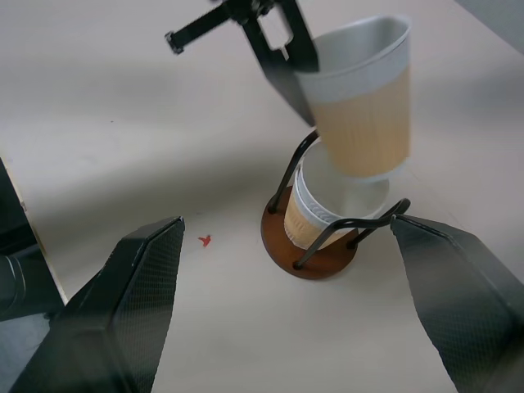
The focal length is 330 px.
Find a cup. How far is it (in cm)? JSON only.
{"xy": [357, 96], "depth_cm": 17.9}
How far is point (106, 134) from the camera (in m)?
0.35
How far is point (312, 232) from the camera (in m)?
0.27
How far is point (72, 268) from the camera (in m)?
0.29
